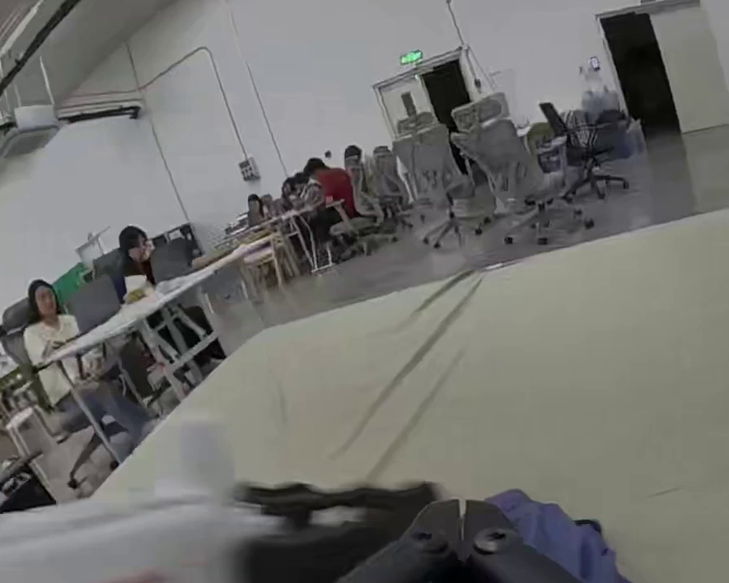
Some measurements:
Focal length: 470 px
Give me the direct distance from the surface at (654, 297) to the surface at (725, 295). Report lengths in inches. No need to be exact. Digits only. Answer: 6
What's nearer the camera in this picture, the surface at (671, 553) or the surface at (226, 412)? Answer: surface at (671, 553)
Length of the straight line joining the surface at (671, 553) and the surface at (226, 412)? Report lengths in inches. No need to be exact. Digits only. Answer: 41
